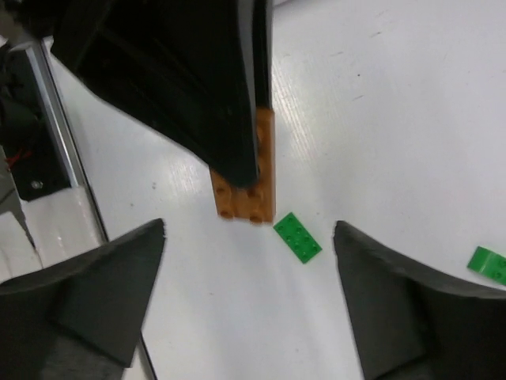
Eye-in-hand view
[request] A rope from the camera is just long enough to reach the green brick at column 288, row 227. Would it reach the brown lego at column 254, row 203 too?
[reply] yes
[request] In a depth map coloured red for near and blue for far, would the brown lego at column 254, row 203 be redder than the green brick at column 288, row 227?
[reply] yes
